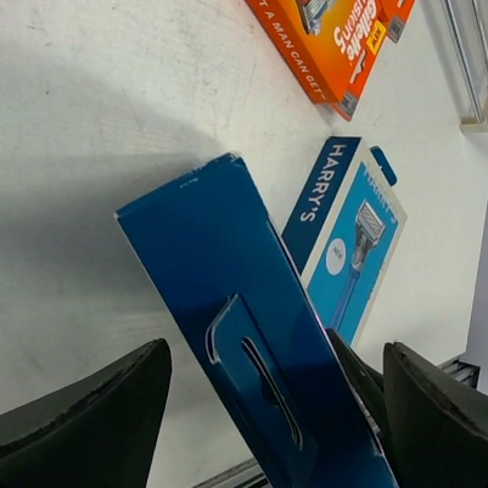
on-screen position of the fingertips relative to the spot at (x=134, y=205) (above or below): below
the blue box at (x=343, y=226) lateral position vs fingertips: right: 0.040 m
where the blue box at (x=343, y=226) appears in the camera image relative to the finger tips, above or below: above
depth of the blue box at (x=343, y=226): 0.374 m
